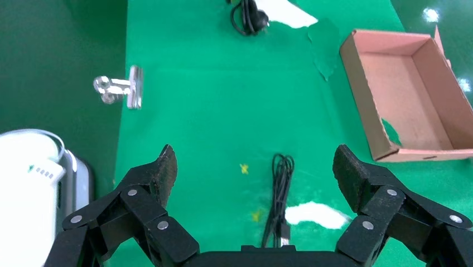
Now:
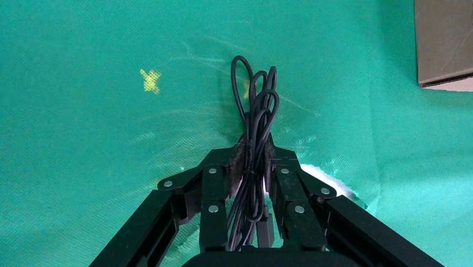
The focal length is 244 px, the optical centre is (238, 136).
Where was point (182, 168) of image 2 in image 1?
[260, 206]
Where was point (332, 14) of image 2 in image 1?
[319, 132]
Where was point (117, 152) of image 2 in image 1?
[233, 201]
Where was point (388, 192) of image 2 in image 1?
hidden
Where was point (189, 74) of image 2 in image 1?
[260, 165]
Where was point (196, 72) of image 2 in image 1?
[263, 163]
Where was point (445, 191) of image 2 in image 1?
hidden
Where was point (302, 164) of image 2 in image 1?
[317, 203]
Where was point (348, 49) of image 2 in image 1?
[330, 147]
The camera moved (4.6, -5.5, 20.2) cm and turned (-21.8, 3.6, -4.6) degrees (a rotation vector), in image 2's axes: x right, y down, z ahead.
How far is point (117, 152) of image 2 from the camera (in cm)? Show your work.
Match in image 1: (233, 201)
Lens distortion: small
With the camera's turn undone = (233, 201) rotated by (21.8, -3.6, 4.6) degrees = (216, 105)
Parallax in x = 216 - 117 = 99 px
Pixels from centre = 216 - 238 = -22 px
Depth = (focal length * move right - pixels from centre * move ahead) / parallax = (244 * 4.6 - (-22) * 20.2) / 99 = (1122.4 - (-444.4)) / 99 = 1566.8 / 99 = 15.8 cm
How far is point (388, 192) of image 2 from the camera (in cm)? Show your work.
Match in image 1: hidden, so can't triangulate
Depth by eye ~ 19.8 cm
